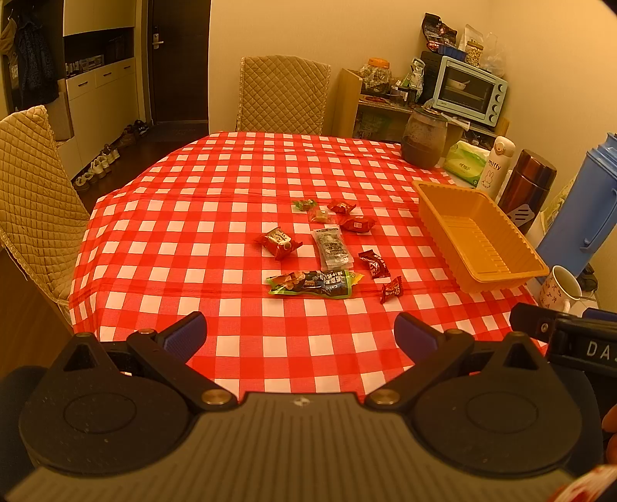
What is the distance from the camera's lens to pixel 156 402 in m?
0.05

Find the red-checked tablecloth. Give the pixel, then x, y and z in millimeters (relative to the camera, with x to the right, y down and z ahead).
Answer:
[231, 185], at (-140, -119, 572)

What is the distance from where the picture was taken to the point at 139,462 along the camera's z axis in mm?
35

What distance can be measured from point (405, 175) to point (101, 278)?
2.320 feet

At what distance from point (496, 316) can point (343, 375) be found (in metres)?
0.28

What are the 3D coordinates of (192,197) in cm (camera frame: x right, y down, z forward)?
(-20.9, -9.0, 52.7)

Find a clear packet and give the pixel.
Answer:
[332, 249]

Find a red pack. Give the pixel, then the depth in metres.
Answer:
(278, 241), 0.418 metres

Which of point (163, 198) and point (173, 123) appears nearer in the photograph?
point (163, 198)

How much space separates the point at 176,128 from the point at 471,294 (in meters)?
3.17

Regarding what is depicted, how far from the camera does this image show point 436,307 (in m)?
0.39

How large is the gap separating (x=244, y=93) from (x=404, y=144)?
838mm

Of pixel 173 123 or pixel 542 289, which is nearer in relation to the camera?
pixel 542 289

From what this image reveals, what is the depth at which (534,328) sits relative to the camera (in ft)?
0.41

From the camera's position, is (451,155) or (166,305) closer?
(166,305)

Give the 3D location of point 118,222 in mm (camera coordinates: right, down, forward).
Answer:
(-335, -40, 454)

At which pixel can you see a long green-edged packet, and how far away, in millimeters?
(314, 284), 379 millimeters

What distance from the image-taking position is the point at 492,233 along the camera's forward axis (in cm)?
52.1

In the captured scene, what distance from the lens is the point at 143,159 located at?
2.23m

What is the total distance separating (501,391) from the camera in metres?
0.05

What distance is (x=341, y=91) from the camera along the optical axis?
4.405 feet

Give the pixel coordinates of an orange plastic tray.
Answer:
(498, 272)
